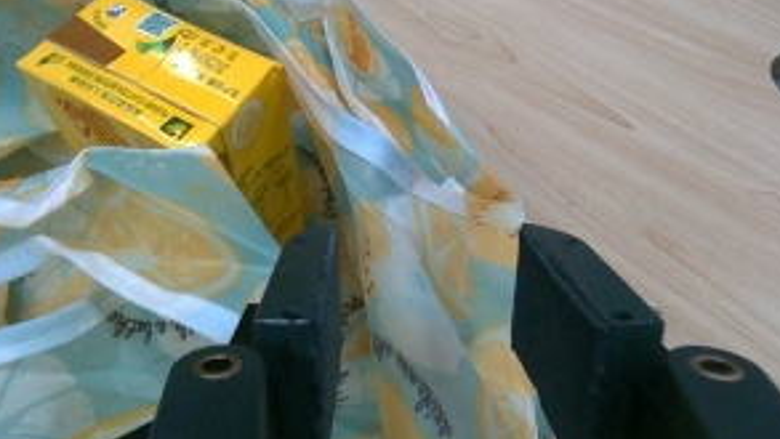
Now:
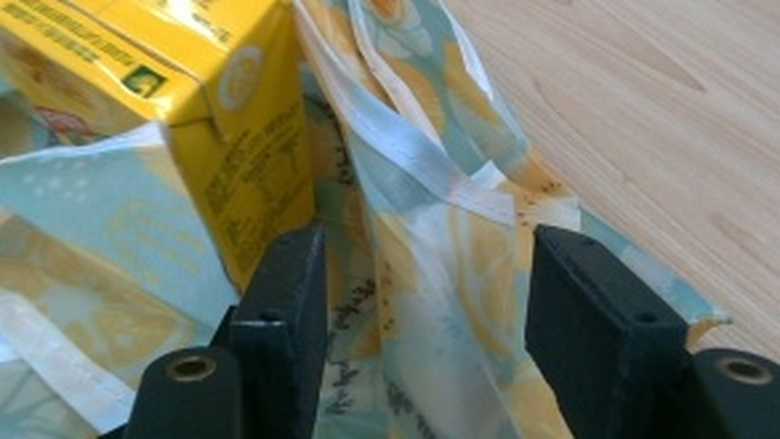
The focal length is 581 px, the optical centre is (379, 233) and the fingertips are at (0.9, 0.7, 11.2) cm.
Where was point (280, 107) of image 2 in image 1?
[276, 149]
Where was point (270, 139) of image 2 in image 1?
[268, 174]
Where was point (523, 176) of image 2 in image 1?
[478, 189]
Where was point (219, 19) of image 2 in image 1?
[230, 81]
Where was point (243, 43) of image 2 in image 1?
[249, 98]
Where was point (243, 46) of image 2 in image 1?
[249, 100]
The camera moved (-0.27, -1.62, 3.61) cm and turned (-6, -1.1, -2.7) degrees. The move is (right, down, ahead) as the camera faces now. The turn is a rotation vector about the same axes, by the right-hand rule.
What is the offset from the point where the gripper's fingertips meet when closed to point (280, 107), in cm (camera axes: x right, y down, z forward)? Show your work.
Match in image 1: (276, 149)
Lens distortion: small
With the camera's turn undone = (276, 149) rotated by (6, 1.1, 2.7) degrees = (291, 81)
Shift in y = 81 − 107 = -26 px
Pixels from centre = 81 − 233 = -152 px
Depth = (focal length × move down − pixels from centre × move ahead) / shift = (581 × (-1.62) − (-152) × 3.61) / (-26) = (-941.22 − (-548.72)) / (-26) = -392.5 / (-26) = 15.1 cm
Right of the camera = (x − centre x) × depth / focal length = (280 − 379) × 15.1 / 581 = -2.6 cm
Down from the camera = (y − centre y) × depth / focal length = (107 − 233) × 15.1 / 581 = -3.3 cm
From the fingertips = (right, down, depth) − fingertips = (-2.6, -3.3, 15.1) − (0.9, 0.7, 11.2) = (-3.5, -4.0, 3.9) cm
Would the fingertips close on that exact spot? no
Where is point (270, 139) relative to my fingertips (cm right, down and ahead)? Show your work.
Match in image 1: (268, 174)
Lens distortion: small
With the camera's turn undone = (268, 174) rotated by (6, 1.1, 2.7) degrees = (282, 107)
Shift in y = 107 − 139 = -32 px
Pixels from centre = 107 − 233 = -126 px
Depth = (focal length × move down − pixels from centre × move ahead) / shift = (581 × (-1.62) − (-126) × 3.61) / (-32) = (-941.22 − (-454.86)) / (-32) = -486.36 / (-32) = 15.2 cm
Right of the camera = (x − centre x) × depth / focal length = (270 − 379) × 15.2 / 581 = -2.9 cm
Down from the camera = (y − centre y) × depth / focal length = (139 − 233) × 15.2 / 581 = -2.5 cm
From the fingertips = (right, down, depth) − fingertips = (-2.9, -2.5, 15.2) − (0.9, 0.7, 11.2) = (-3.8, -3.2, 4.0) cm
Would the fingertips close on that exact spot? no
